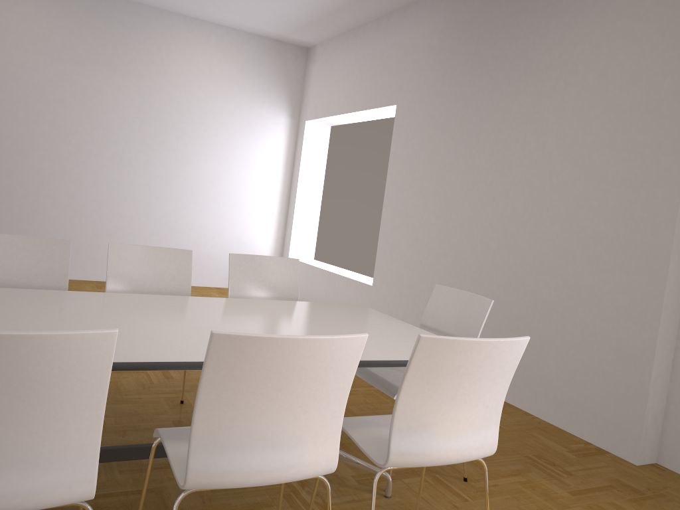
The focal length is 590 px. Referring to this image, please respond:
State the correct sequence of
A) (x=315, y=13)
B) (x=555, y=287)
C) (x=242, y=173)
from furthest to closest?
(x=242, y=173)
(x=315, y=13)
(x=555, y=287)

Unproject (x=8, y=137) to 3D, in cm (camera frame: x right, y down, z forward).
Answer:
(-382, -122, 680)

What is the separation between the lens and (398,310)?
5828 millimetres

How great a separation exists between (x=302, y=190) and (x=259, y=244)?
987 millimetres

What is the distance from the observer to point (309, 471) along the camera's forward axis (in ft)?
5.78

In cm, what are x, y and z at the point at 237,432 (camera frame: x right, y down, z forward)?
(-29, 53, 164)

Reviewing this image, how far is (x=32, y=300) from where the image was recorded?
253cm

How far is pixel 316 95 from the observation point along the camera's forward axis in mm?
8005

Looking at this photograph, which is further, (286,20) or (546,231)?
(286,20)

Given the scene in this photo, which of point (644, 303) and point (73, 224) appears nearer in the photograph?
point (644, 303)

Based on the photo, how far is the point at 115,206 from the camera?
7424mm

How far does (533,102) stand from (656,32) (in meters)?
1.00

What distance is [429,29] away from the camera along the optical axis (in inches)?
228

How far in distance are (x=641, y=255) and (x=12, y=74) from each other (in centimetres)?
673

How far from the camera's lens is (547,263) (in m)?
4.23

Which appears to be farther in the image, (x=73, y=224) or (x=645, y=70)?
(x=73, y=224)

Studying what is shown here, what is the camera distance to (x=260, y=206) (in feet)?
27.3

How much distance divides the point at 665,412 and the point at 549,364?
2.56 feet

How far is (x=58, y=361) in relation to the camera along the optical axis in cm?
135

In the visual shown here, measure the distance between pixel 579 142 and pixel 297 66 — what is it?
5150 millimetres

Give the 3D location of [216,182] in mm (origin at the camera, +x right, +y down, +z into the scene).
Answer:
(-1670, -819, 7981)

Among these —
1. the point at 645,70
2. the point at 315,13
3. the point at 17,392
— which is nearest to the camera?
the point at 17,392

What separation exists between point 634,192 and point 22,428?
354 cm
